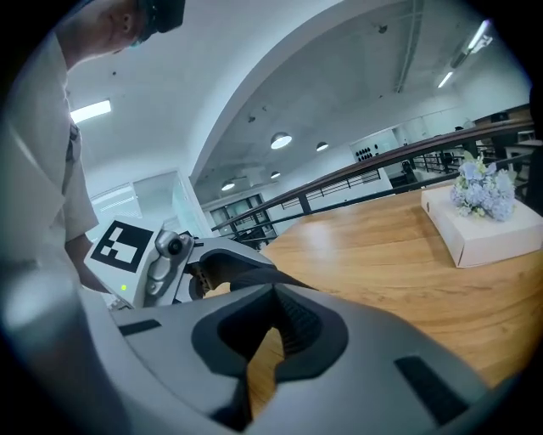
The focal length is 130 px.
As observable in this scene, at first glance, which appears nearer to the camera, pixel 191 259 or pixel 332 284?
pixel 191 259

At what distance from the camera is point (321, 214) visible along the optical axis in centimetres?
80.1

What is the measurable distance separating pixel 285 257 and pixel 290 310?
1.305 feet

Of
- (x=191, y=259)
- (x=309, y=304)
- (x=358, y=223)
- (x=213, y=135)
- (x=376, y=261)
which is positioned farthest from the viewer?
(x=213, y=135)

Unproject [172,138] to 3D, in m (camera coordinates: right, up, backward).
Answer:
(-1.691, 1.380, -1.616)

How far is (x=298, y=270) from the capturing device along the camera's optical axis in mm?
356

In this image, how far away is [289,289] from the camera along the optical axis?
93 mm

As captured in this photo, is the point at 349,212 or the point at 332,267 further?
the point at 349,212

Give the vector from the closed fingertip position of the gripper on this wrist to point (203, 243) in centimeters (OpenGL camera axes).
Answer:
(-8.4, 2.3, -4.8)

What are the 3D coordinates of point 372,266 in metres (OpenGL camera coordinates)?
(0.221, -0.103, -0.237)

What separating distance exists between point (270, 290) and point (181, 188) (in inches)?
114.60

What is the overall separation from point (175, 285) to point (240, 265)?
7.9 centimetres

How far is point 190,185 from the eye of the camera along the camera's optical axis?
2.253 meters

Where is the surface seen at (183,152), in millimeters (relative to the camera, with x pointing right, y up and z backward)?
(-1768, 1336, -2068)

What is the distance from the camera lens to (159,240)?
0.346ft

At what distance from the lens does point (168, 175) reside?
2027 millimetres

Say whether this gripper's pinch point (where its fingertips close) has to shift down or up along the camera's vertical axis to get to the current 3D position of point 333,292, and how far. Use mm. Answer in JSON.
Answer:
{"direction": "down", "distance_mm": 94}

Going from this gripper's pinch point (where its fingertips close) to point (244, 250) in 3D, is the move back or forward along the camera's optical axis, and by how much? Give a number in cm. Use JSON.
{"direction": "forward", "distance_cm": 5.4}

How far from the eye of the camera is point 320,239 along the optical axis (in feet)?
1.590

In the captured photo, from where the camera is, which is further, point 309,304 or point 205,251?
point 205,251

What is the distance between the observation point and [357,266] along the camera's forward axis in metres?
0.261

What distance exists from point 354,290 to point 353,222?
1.186 ft

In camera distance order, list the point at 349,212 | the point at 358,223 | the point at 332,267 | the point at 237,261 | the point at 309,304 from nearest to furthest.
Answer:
the point at 309,304
the point at 237,261
the point at 332,267
the point at 358,223
the point at 349,212

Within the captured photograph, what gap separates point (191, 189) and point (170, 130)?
1.142 meters

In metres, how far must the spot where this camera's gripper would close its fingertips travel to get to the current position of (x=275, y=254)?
0.429

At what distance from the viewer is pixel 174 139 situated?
166.6 cm

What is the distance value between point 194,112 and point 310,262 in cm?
236.4
